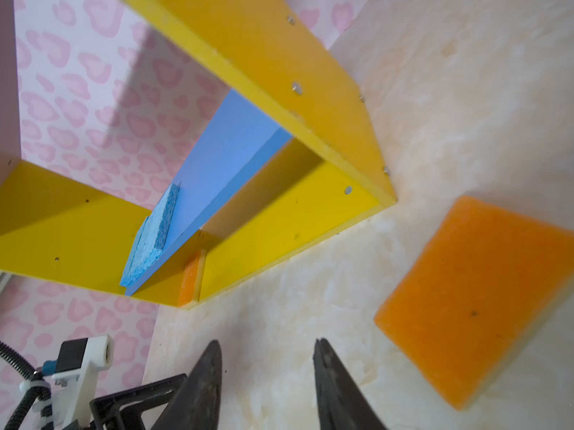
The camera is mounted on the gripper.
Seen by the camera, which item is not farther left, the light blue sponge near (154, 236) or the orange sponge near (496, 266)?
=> the orange sponge
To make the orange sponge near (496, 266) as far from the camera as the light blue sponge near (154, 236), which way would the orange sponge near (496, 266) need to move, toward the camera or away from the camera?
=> away from the camera
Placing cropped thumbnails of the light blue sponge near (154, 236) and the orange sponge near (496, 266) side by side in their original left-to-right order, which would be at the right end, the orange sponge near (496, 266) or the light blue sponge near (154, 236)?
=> the orange sponge
